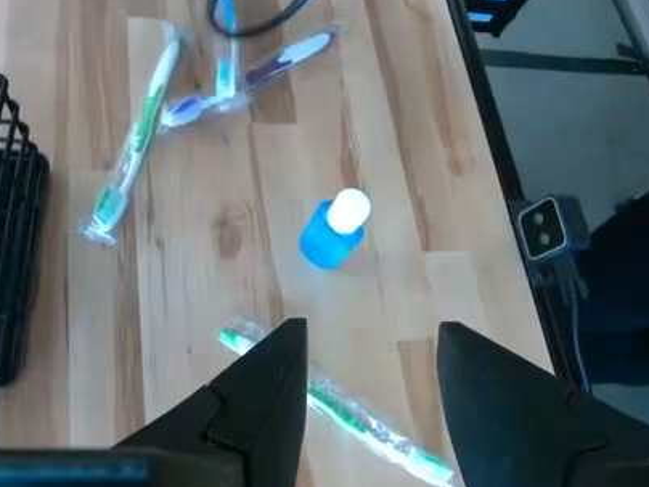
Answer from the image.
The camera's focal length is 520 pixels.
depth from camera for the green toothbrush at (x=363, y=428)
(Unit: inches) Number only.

13.9

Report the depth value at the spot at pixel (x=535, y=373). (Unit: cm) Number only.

7.9

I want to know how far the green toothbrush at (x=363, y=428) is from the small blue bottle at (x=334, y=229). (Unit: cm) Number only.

13.8

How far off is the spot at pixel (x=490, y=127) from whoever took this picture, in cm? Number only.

49.8

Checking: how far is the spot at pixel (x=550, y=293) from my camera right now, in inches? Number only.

17.3

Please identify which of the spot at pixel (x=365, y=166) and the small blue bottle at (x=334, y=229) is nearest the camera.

small blue bottle at (x=334, y=229)

